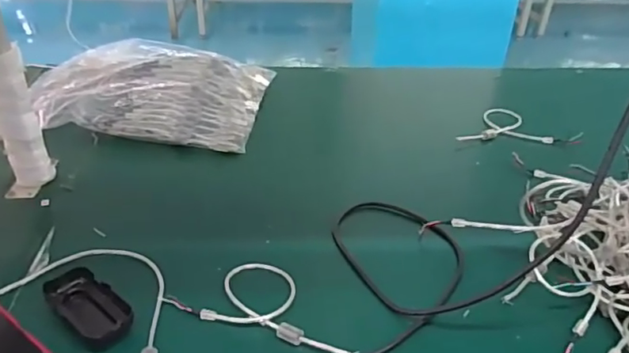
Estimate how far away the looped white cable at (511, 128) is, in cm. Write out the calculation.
Edges: (456, 136), (576, 141)
True span: about 22.2 cm
Span in the image = sqrt((576 - 456)^2 + (141 - 136)^2) = 120 px
Focal length: about 510 px
Distance = focal length * true span / span in the image = 510 * 22.2 / 120 = 94.3 cm
